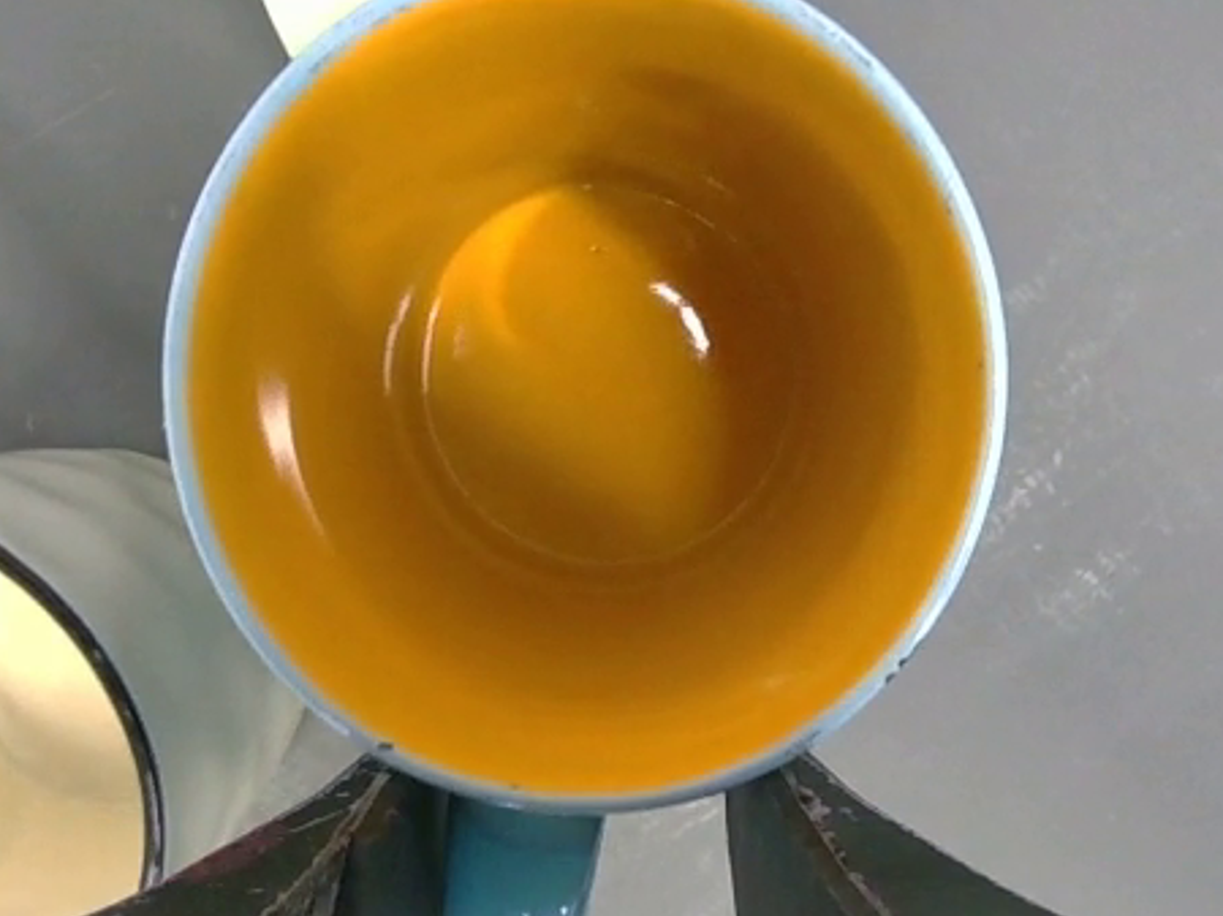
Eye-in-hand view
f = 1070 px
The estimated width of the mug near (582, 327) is eight centimetres.
